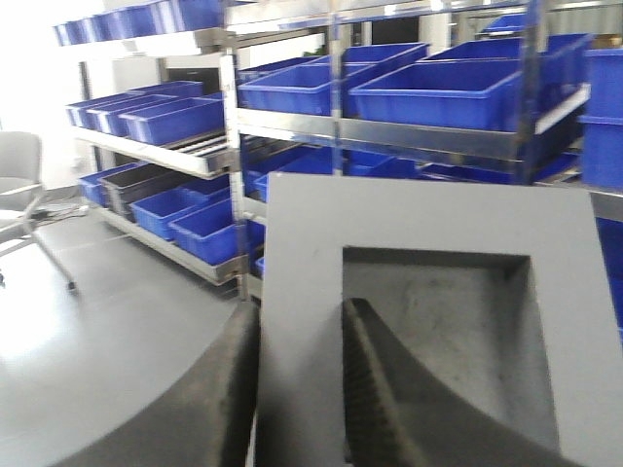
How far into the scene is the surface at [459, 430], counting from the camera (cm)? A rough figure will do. 7
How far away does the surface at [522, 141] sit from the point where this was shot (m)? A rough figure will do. 1.21
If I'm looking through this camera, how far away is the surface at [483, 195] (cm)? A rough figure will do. 13
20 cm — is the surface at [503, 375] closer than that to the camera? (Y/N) Y
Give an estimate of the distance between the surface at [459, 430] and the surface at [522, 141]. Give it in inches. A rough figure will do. 50
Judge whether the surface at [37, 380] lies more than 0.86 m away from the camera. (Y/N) Y
